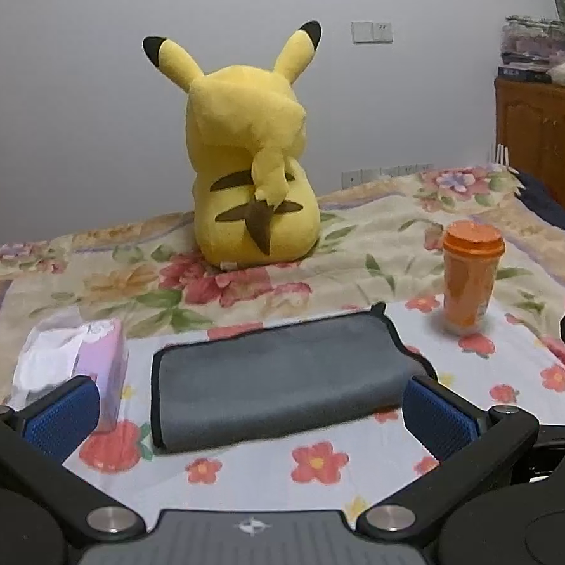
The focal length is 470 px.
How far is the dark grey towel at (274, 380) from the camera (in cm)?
51.2
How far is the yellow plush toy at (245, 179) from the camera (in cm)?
82.2
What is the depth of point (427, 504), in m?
0.063
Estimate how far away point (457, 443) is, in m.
0.102
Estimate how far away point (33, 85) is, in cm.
151.6
